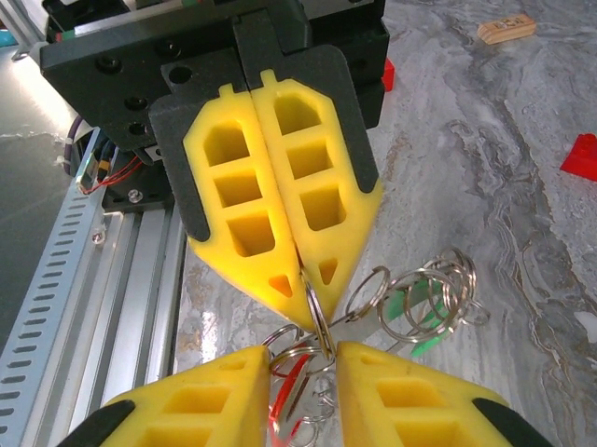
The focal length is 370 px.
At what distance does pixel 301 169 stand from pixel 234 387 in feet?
0.179

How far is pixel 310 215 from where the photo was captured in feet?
0.318

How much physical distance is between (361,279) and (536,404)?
0.134m

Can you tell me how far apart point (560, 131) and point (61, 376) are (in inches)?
19.02

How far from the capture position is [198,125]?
0.091 m

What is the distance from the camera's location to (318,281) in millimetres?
90

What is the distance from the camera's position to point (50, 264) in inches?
12.71

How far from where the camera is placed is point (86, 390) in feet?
0.834

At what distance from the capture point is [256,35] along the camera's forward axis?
3.65 inches

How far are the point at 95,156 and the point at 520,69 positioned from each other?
0.488 metres

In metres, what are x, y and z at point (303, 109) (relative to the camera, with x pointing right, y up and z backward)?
(0.001, 0.030, -0.094)

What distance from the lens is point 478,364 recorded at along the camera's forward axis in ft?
0.781

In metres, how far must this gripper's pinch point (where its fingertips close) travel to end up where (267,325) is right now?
0.181

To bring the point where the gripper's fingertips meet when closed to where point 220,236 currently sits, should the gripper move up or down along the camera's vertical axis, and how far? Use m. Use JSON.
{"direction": "up", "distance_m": 0.032}

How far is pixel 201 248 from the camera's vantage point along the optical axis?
89mm

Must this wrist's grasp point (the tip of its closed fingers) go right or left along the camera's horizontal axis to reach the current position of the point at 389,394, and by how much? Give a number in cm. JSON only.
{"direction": "right", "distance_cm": 1.7}

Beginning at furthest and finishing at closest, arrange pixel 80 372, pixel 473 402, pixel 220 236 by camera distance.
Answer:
1. pixel 80 372
2. pixel 220 236
3. pixel 473 402

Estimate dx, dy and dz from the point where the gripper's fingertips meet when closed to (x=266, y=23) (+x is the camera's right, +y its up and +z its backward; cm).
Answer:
(-1.0, 8.7, 0.0)

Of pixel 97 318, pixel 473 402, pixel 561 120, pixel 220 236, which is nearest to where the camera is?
pixel 473 402

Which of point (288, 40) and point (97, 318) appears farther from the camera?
point (97, 318)

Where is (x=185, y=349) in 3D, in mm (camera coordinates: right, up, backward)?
(-83, -92, -264)

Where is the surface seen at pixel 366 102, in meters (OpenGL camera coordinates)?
(0.026, 0.047, -0.141)

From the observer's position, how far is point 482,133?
1.194 ft

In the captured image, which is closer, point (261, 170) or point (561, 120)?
point (261, 170)

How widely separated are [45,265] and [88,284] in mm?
53

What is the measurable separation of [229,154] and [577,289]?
281 mm

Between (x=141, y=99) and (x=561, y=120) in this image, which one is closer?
(x=141, y=99)
